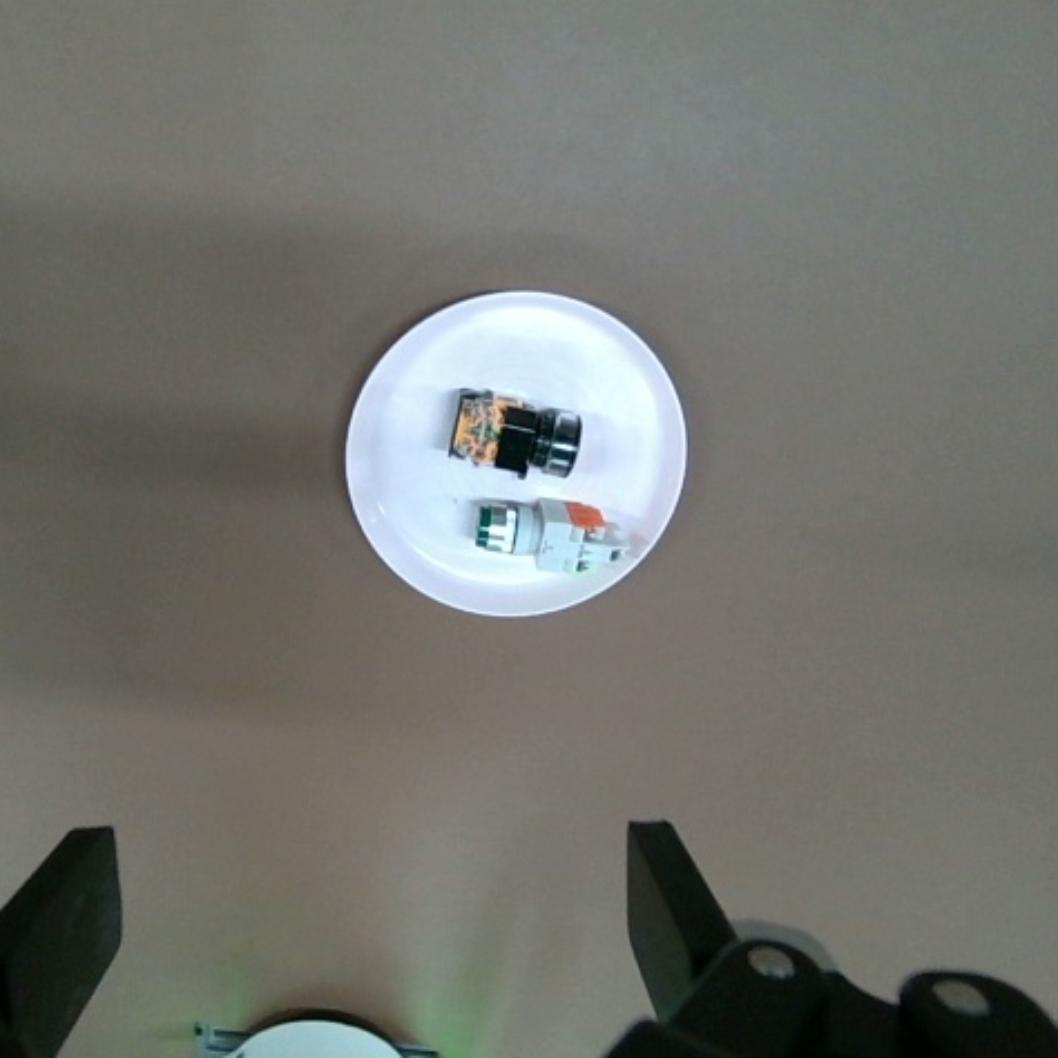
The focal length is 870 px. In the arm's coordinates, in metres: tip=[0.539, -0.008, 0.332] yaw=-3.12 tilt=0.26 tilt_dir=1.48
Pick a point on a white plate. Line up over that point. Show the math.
White plate: at (545, 349)
Where the gripper would land: (419, 415)
Gap right in the image ≈ 0.067 m
Gap up in the image ≈ 0.037 m
Image right, in the arm's axes = (cos(yaw), sin(yaw)) = (cos(-3.12), sin(-3.12)) = (-1.000, -0.022)
Image up, in the arm's axes = (-sin(yaw), cos(yaw)) = (0.022, -1.000)
Move = gap right * image right + gap up * image up = 0.067 * (-1.000, -0.022) + 0.037 * (0.022, -1.000) = (-0.066, -0.038) m
Goal = tip + move = (0.539, -0.008) + (-0.066, -0.038) = (0.473, -0.046) m
Distance to move = sqrt((-0.066)^2 + (-0.038)^2) = 0.076 m
Lined up before moving (within 0.02 m)? 0.076 >= 0.02, so no
